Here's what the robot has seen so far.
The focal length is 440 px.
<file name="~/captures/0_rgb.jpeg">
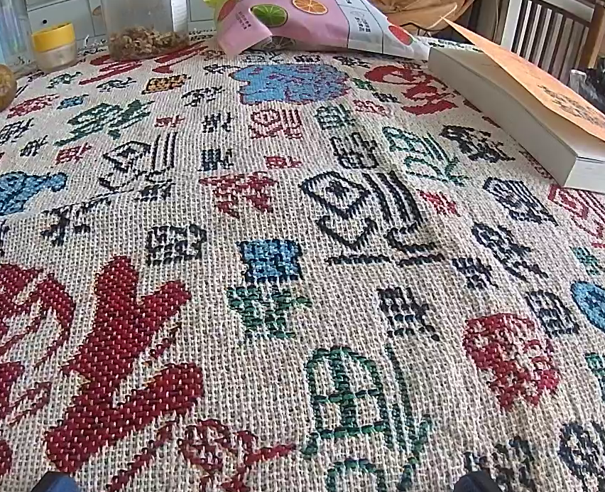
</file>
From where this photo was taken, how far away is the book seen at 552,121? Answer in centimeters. Roughly 25.0 cm.
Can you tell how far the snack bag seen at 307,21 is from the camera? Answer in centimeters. Roughly 35.9 cm.
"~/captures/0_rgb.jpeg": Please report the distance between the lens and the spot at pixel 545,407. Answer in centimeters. Roughly 12.1 cm.
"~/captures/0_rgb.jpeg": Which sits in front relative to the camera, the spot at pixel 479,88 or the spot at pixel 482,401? The spot at pixel 482,401.
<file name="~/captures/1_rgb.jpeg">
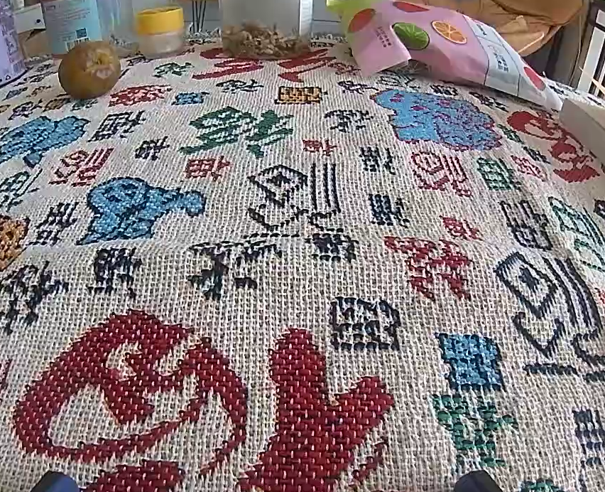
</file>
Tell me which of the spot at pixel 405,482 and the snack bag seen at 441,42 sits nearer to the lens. The spot at pixel 405,482.
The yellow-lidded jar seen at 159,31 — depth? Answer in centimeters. Roughly 36.2 cm.
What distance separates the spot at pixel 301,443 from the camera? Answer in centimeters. Roughly 11.1 cm.
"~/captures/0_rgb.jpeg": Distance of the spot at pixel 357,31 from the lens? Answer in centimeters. Roughly 37.3 cm.
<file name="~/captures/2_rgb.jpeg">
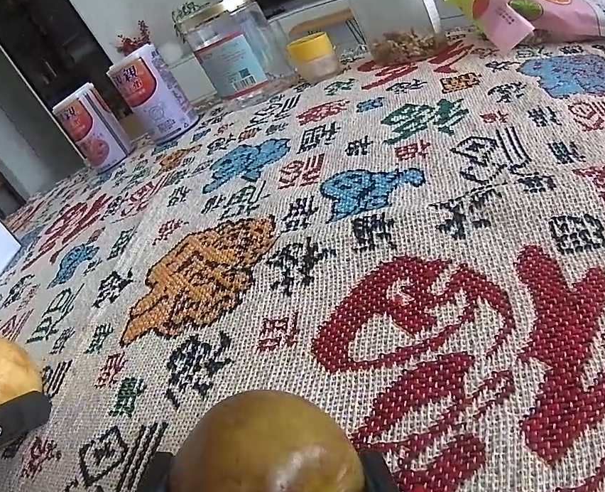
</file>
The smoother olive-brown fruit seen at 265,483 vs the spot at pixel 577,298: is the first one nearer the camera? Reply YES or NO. YES.
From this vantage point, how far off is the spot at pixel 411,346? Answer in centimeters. Roughly 14.6 cm.
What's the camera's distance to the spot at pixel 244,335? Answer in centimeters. Roughly 18.4 cm.
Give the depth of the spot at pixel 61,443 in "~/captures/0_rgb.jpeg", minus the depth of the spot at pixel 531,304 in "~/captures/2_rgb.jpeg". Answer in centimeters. -3.5 cm.
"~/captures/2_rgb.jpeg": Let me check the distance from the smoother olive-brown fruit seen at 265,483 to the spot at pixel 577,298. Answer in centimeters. Roughly 12.2 cm.
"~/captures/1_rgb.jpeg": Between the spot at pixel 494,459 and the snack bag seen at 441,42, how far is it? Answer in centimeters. Roughly 32.3 cm.
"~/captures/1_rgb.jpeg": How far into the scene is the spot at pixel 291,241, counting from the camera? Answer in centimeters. Roughly 17.1 cm.
